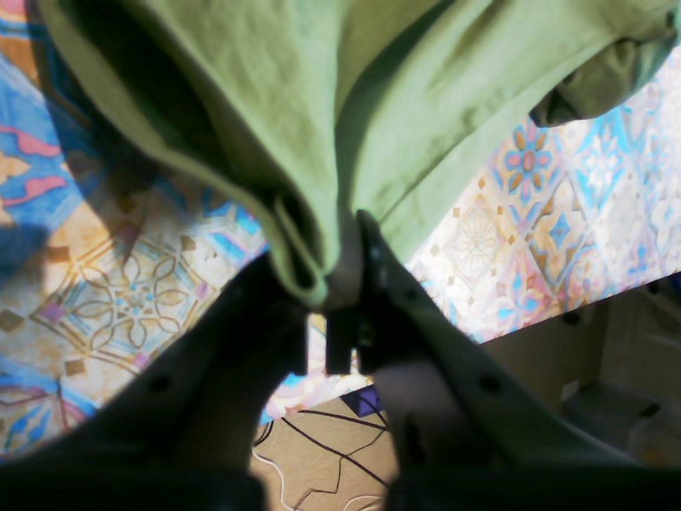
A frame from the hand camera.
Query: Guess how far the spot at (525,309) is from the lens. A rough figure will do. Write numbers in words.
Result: thirty-six centimetres
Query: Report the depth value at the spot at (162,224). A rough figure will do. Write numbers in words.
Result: eighteen centimetres
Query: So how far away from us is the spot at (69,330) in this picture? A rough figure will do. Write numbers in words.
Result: seventeen centimetres
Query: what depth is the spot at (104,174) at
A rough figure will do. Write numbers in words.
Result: seventeen centimetres
